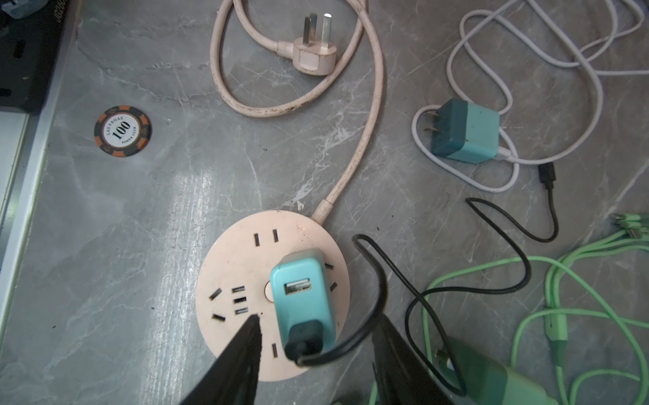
1. Range to pixel column 491, row 25?
Approx. 0.237 meters
2. Tell me how far into the scene pixel column 271, row 318 sits, measured from the camera.
Approx. 0.146 meters
3. How far into the scene is pixel column 415, row 158, counting from the camera?
Approx. 0.205 meters
4. What depth would a depth sensor at the camera report for pixel column 144, row 389?
Approx. 0.158 meters
5. Estimate depth: pixel column 288, row 63.
Approx. 0.205 meters
6. From the camera's point of view, which is nearer: pixel column 315, row 274 or pixel column 492, row 157?
Pixel column 315, row 274
